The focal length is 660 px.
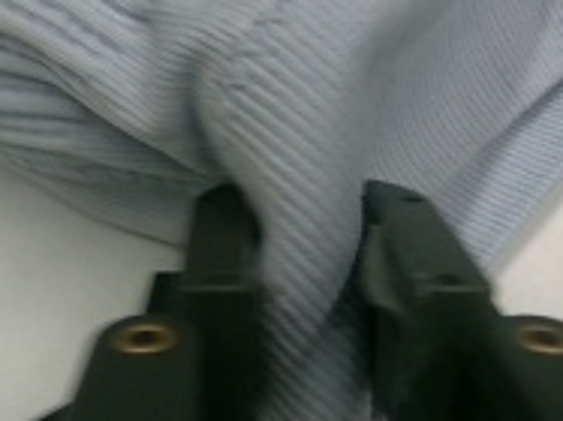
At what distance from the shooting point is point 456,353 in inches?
3.07

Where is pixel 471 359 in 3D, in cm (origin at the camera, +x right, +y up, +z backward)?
(2.2, -1.8, -7.7)

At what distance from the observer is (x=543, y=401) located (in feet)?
0.210

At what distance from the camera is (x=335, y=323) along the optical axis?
96 millimetres

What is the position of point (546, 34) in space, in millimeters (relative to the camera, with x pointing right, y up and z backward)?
(59, 39, -150)

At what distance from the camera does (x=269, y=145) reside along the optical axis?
94 millimetres

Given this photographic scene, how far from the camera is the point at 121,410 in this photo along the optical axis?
0.063 m

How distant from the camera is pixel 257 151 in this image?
0.309 feet

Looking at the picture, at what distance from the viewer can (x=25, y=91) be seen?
0.362ft

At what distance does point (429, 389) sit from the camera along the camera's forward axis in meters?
0.079

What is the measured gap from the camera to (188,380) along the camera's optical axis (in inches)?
2.66

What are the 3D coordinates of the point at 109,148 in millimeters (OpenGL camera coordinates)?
(-30, 11, -114)

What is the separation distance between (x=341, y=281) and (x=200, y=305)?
0.084 ft

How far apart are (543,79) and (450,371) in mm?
92

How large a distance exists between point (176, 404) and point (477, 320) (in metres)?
0.037
